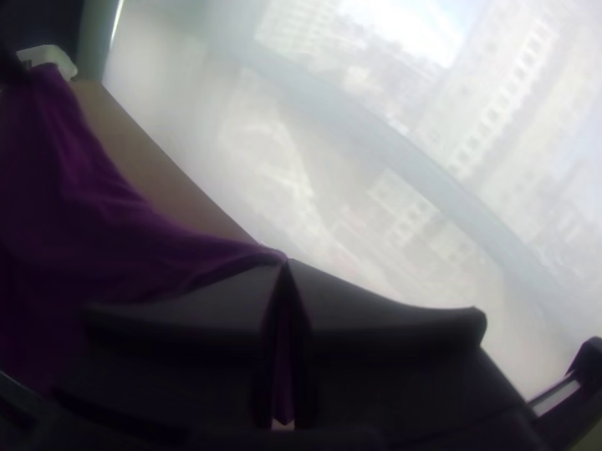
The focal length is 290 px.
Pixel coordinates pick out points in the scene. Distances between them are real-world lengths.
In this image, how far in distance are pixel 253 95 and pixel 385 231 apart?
0.435 meters

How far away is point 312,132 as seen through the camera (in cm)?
59.4

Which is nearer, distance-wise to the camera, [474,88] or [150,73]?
[474,88]

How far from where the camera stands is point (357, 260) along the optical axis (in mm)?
683

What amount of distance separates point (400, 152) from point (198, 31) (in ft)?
1.935

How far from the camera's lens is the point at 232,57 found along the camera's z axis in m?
0.586

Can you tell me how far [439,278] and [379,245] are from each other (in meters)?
0.166

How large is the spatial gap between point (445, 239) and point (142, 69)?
1014mm

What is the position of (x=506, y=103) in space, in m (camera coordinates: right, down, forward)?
(0.368, -0.201, 0.376)

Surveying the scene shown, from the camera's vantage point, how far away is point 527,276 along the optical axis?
1.537 ft

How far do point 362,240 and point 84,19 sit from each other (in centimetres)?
164.7

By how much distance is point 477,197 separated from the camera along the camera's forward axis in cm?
49.2

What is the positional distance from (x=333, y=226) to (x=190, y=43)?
2.028ft

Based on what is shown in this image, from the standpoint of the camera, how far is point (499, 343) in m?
0.554

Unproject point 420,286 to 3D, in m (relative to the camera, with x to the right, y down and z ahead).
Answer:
(0.281, 0.149, 0.630)

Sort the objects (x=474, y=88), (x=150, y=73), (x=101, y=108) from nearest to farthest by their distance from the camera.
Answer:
(x=474, y=88) < (x=101, y=108) < (x=150, y=73)

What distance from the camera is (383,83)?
48.3cm

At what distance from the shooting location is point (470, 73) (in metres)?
0.390

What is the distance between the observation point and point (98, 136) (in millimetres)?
438

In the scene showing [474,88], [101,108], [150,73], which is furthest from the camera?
[150,73]

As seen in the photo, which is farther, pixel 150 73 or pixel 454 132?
pixel 150 73

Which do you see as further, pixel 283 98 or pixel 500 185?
pixel 283 98

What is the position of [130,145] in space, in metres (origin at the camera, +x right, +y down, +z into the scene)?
(-0.328, -0.146, 0.465)
